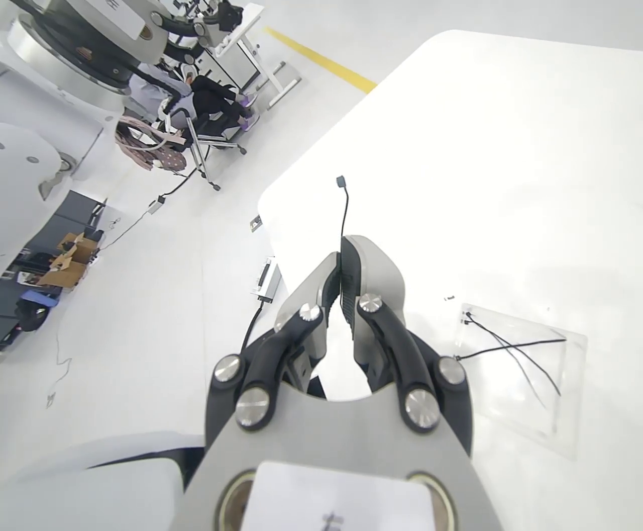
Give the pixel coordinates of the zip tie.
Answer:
(346,212)

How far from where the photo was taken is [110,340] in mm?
2183

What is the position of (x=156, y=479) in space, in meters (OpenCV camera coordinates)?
(-0.211, 0.264, 0.255)

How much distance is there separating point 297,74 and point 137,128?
1.624 meters

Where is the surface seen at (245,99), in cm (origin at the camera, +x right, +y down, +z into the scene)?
(-101.9, -159.5, 239.9)

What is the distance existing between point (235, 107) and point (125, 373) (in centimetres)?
260.8

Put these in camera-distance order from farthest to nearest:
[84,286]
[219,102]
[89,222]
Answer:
[89,222]
[84,286]
[219,102]

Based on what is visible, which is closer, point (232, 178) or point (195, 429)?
point (195, 429)

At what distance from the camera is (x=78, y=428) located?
6.175 feet

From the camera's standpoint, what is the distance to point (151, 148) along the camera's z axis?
74.98 inches

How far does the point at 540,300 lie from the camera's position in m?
0.237

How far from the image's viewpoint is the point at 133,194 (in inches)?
141.97

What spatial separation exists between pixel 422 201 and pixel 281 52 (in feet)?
12.119

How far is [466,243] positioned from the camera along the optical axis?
29.5 centimetres

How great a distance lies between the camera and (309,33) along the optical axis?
2723 millimetres

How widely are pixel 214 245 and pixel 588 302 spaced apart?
2.162m

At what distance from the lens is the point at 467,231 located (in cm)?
30.0

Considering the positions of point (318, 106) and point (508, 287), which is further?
point (318, 106)
